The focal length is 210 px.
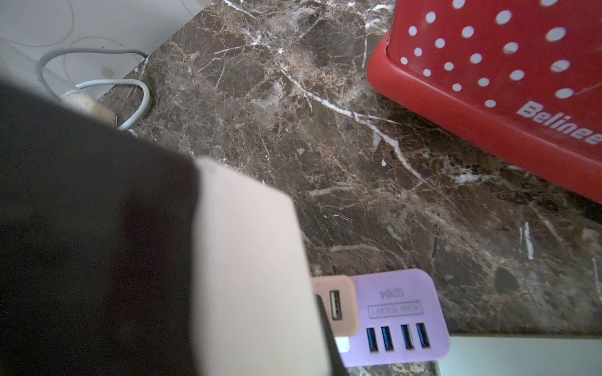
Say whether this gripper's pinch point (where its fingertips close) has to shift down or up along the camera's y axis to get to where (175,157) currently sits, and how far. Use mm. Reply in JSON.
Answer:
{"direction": "up", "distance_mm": 55}

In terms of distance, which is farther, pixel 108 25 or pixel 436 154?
pixel 108 25

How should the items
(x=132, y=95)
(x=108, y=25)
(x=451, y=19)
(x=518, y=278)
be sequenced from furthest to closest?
(x=108, y=25) → (x=132, y=95) → (x=518, y=278) → (x=451, y=19)

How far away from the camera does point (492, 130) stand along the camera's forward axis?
15.6 centimetres

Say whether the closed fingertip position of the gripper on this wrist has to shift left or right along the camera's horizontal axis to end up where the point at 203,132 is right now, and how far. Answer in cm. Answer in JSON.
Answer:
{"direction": "left", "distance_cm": 11.9}

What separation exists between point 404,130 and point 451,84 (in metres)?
0.054

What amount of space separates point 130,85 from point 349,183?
35.0 centimetres

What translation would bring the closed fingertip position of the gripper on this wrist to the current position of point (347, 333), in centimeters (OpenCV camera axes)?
(2.2, 1.5, 0.5)

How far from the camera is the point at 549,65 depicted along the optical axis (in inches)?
4.48

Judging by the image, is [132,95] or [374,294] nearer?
[374,294]

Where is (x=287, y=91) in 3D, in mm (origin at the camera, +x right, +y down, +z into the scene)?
(-15, -106, 250)

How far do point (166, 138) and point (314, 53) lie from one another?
211 millimetres

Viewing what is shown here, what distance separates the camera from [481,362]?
5.42 inches

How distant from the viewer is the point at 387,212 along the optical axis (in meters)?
0.188

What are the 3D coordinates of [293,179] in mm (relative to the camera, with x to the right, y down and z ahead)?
(-7, -7, 216)

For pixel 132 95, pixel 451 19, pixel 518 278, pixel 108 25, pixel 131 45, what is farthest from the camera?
pixel 131 45

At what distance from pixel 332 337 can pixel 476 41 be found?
0.561 feet

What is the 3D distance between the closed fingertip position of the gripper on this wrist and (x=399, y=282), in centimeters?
8.3

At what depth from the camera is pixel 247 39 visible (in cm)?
29.0

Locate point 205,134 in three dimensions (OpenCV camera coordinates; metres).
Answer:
(-0.115, -0.059, 0.258)

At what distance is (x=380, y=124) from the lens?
8.42 inches

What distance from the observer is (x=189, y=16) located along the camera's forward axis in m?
0.390

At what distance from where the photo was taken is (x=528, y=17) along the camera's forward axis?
0.106 meters

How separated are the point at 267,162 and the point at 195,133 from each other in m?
0.106

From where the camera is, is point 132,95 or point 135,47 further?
point 135,47

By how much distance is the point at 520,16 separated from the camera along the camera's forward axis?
0.107 m

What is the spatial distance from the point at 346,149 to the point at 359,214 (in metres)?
0.063
